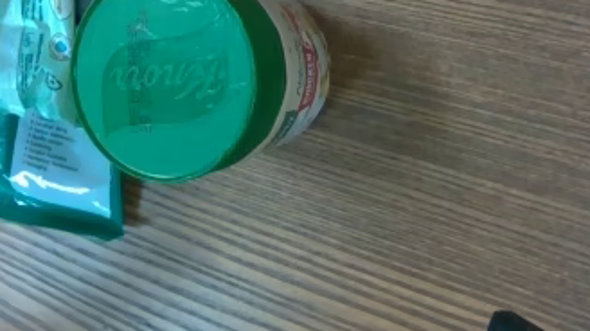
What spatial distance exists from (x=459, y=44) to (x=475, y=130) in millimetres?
33

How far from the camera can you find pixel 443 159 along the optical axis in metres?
0.234

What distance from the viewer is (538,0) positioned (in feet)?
0.699

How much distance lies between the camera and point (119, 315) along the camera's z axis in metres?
0.298

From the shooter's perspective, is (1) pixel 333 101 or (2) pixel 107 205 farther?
(2) pixel 107 205

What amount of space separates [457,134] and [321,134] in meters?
0.054

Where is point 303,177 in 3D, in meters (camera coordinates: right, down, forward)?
(0.003, 0.005, 0.253)

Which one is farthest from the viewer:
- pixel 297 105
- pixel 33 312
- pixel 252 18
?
pixel 33 312

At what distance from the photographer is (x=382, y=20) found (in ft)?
0.757

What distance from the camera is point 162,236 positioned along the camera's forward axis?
28.1 cm

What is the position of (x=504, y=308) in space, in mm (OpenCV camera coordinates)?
(80, 54, 237)

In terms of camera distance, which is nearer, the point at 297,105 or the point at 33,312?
the point at 297,105

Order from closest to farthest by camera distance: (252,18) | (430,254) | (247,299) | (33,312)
(252,18) → (430,254) → (247,299) → (33,312)

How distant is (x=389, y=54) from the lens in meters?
0.232

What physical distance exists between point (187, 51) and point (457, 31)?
10.9 centimetres

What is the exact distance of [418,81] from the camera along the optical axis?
231 millimetres

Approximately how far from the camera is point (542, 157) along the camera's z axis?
22.3 centimetres

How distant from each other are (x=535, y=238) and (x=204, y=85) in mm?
139

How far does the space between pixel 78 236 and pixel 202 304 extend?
0.077 m

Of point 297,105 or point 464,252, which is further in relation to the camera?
point 464,252

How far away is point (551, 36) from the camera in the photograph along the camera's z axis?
214 mm

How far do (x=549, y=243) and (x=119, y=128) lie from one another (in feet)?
0.529

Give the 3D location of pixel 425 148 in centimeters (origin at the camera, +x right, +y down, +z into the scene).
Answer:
(5.0, -0.7, 23.5)
